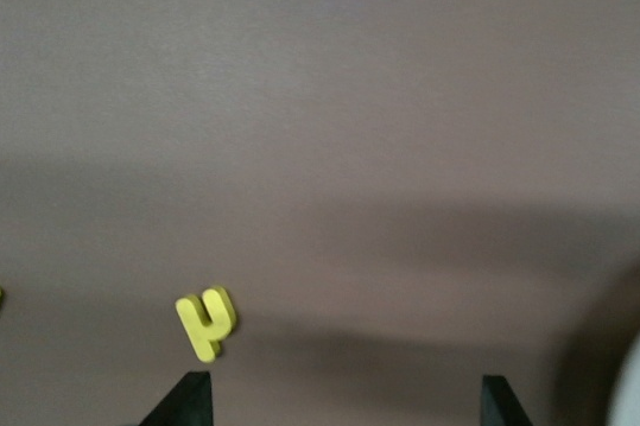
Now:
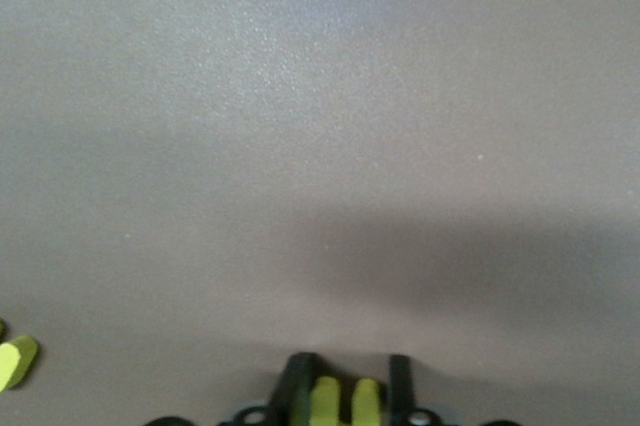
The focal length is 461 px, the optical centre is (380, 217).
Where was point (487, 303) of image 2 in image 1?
[307, 228]
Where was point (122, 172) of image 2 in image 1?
[45, 160]
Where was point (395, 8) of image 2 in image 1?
[217, 29]
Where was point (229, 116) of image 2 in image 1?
[114, 114]
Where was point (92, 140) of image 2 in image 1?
[20, 140]
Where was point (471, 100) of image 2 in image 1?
[277, 87]
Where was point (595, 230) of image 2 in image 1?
[373, 170]
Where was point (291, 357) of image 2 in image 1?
on the gripper
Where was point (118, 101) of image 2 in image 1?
[35, 110]
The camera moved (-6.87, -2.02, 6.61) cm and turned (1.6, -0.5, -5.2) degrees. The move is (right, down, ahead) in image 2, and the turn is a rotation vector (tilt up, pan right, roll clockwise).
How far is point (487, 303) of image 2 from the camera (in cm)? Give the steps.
In image 1: (307, 228)
Lens distortion: small
With the camera's turn undone = (307, 228) rotated by (-1.6, 0.5, 5.2) degrees = (310, 234)
Shift in x = 310 - 487 = -177 px
Pixels from centre = 310 - 380 = -70 px
Depth = (focal length * move right - pixels from centre * move ahead) / shift = (461 * (-6.87) - (-70) * 6.61) / (-177) = (-3167.07 - (-462.7)) / (-177) = -2704.37 / (-177) = 15.3 cm
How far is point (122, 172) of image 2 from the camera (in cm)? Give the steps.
In image 1: (45, 160)
Lens distortion: small
With the camera's turn undone = (45, 160) rotated by (-1.6, 0.5, 5.2) degrees = (58, 144)
Shift in x = 58 - 122 = -64 px
Pixels from centre = 58 - 380 = -322 px
Depth = (focal length * move right - pixels from centre * move ahead) / shift = (461 * (-6.87) - (-322) * 6.61) / (-64) = (-3167.07 - (-2128.42)) / (-64) = -1038.65 / (-64) = 16.2 cm
